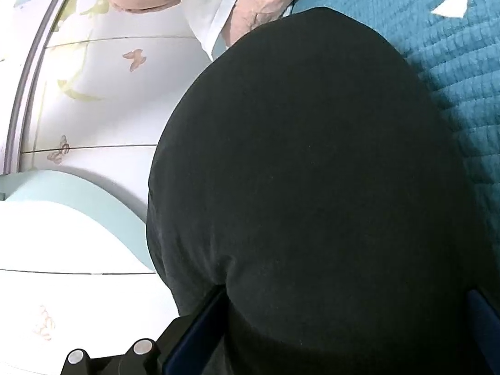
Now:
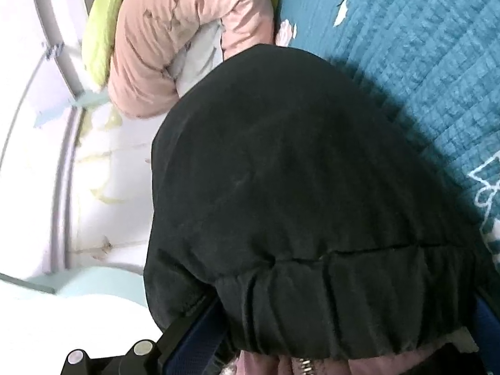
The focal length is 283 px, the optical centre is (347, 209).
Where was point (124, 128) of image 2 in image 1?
[109, 17]
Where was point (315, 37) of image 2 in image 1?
[389, 1]
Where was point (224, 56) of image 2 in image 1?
out of view
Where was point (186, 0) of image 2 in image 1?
out of view
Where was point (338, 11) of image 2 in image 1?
out of view
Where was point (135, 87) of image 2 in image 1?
out of view
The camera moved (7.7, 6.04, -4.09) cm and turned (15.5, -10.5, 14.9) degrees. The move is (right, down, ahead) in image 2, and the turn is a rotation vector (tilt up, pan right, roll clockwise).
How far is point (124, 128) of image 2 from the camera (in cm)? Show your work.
Same point in image 1: (109, 17)
Lens distortion: too large to triangulate
Depth ≈ 87.3 cm
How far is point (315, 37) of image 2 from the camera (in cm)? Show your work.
Same point in image 1: (389, 1)
Lens distortion: too large to triangulate
Depth ≈ 29.5 cm
